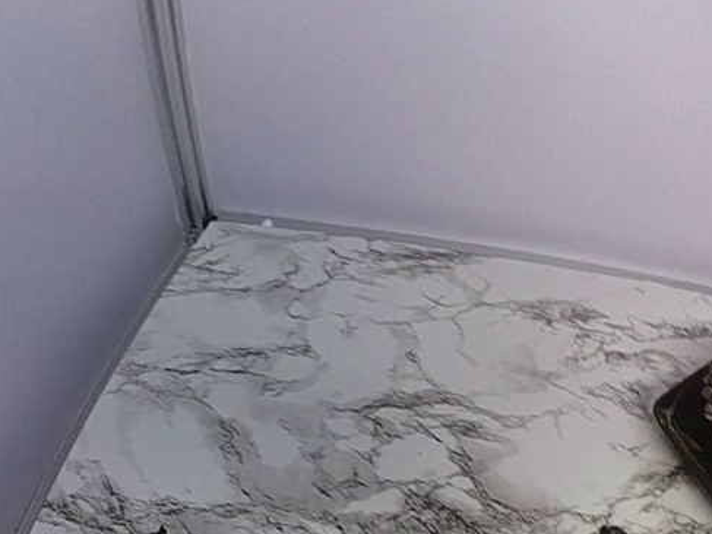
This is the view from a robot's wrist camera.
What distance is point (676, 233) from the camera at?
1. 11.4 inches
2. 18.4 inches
2. 18.4 inches
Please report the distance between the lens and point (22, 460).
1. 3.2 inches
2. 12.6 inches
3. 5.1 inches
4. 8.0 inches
2. 12.6 inches
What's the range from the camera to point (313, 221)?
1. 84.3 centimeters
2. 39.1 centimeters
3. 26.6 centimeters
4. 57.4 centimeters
4. 57.4 centimeters
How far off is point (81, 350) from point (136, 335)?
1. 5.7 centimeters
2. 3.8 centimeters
1. 5.7 centimeters
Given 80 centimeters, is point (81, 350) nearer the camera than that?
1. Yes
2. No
1. Yes
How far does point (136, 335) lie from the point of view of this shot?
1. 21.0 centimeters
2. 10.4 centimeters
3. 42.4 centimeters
3. 42.4 centimeters
